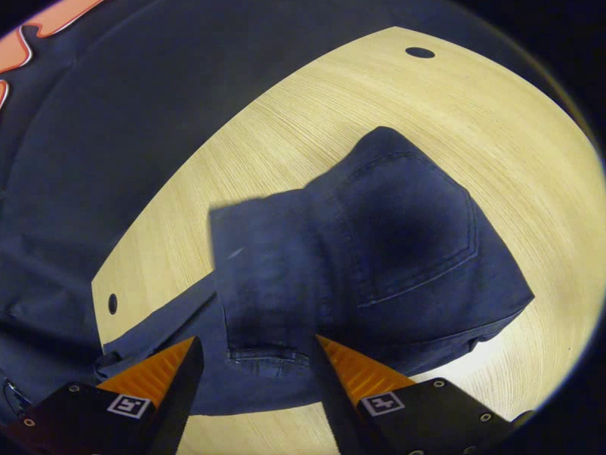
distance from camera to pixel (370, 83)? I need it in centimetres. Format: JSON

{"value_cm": 28.3}

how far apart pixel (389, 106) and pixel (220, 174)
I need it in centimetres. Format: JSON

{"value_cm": 26.5}

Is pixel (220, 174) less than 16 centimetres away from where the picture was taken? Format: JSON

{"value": false}

